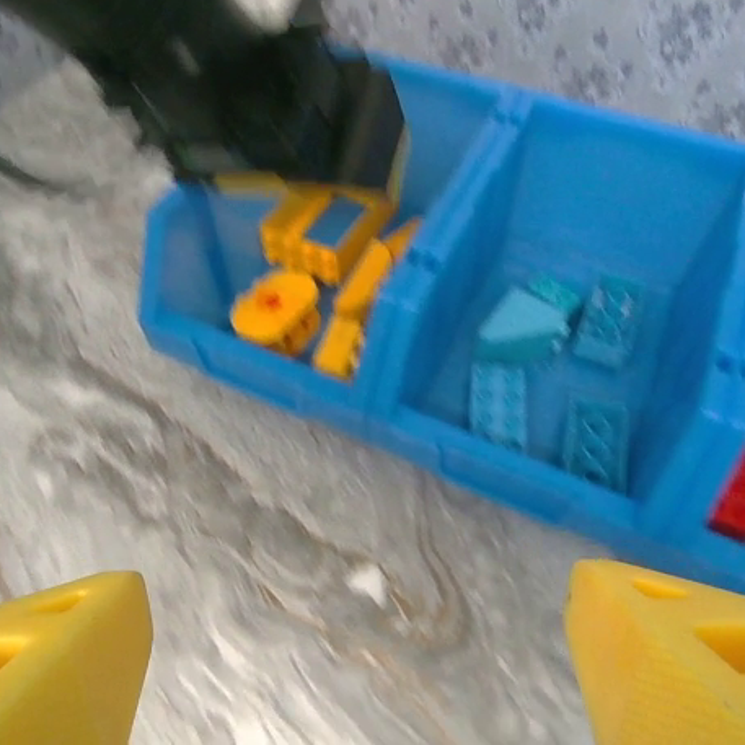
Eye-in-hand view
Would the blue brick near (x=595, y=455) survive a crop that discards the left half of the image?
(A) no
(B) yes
(B)

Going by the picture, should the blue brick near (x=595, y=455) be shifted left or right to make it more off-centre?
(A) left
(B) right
(B)

